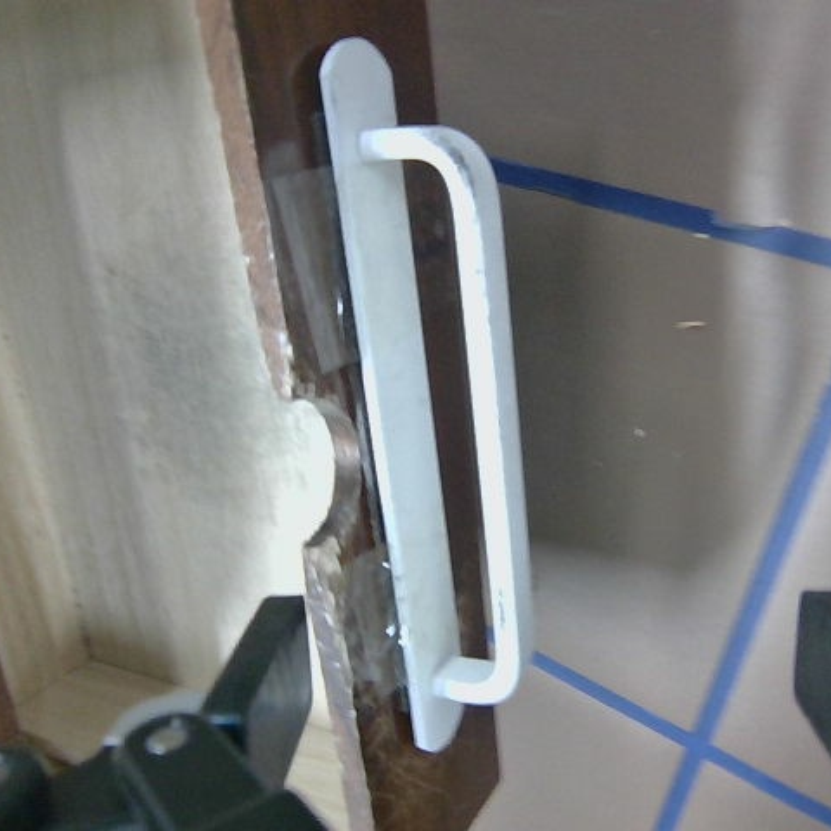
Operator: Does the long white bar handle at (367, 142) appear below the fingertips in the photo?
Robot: no
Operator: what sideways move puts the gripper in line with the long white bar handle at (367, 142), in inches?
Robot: 1.7 in to the left
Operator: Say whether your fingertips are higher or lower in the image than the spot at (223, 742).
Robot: higher
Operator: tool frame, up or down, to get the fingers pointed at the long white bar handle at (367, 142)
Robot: up
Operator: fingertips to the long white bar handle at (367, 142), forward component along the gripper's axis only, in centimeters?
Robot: 5.6 cm
